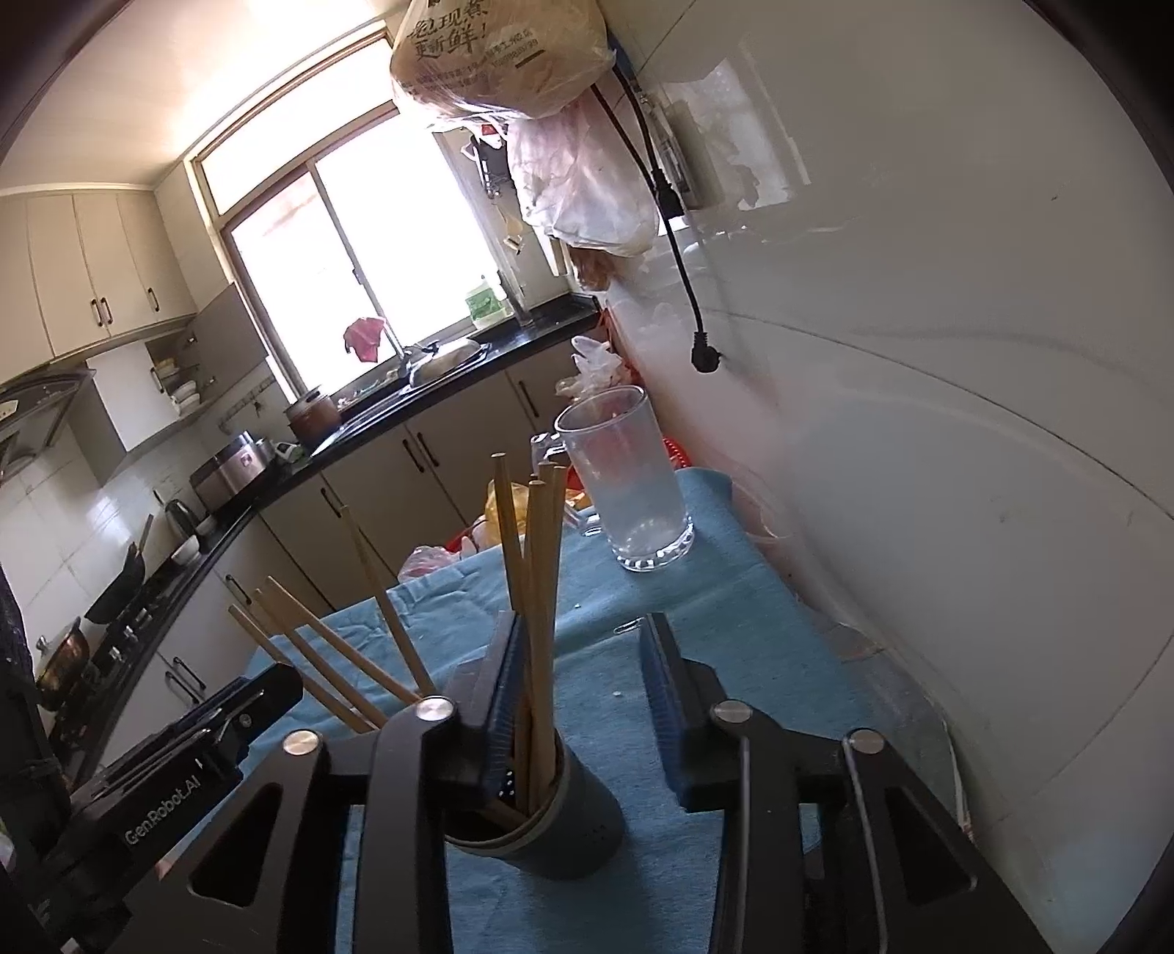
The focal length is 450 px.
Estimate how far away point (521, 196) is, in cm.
48.8
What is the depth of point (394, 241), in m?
1.580
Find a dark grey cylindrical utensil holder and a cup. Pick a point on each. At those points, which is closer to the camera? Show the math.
Dark grey cylindrical utensil holder: pixel (572, 839), depth ≈ 17.8 cm
Cup: pixel (609, 432), depth ≈ 34.1 cm
Comparison: 17.8 < 34.1
Closer: dark grey cylindrical utensil holder
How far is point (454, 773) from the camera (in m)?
0.068
